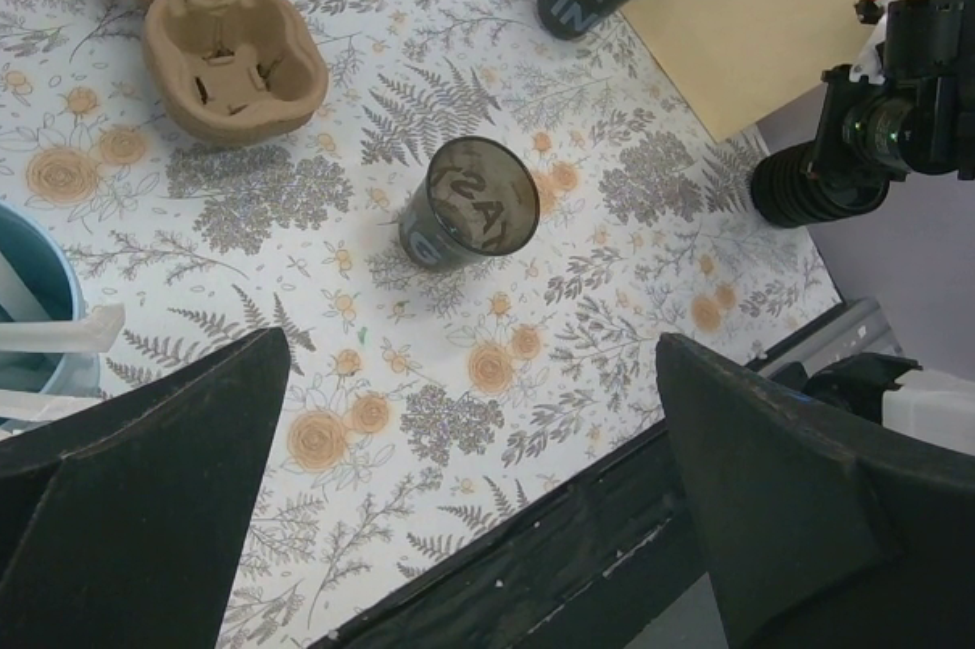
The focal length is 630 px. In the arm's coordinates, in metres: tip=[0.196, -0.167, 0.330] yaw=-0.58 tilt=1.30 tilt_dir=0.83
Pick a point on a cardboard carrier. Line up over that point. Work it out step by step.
Cardboard carrier: at (199, 13)
Where the gripper would land: (236, 453)
Gap right in the image: about -0.074 m
Gap up in the image: about 0.271 m
Image right, in the arm's axes = (cos(yaw), sin(yaw)) = (cos(-0.58), sin(-0.58)) = (0.836, -0.548)
Image up, in the arm's axes = (-sin(yaw), cos(yaw)) = (0.548, 0.836)
Move = gap right * image right + gap up * image up = -0.074 * (0.836, -0.548) + 0.271 * (0.548, 0.836) = (0.087, 0.267) m
Goal = tip + move = (0.196, -0.167) + (0.087, 0.267) = (0.283, 0.100) m
Length of the move = sqrt(0.087^2 + 0.267^2) = 0.281 m
Already lined up (within 0.02 m)? 0.281 >= 0.02, so no
